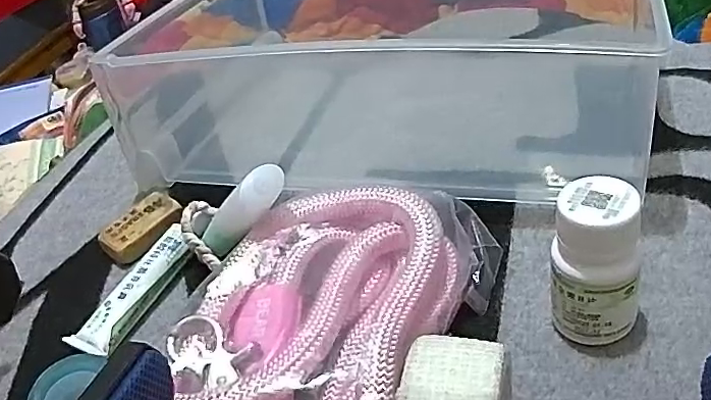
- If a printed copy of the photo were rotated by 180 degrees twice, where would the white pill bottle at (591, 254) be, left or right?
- Right
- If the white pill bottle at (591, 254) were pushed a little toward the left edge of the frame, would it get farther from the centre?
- No
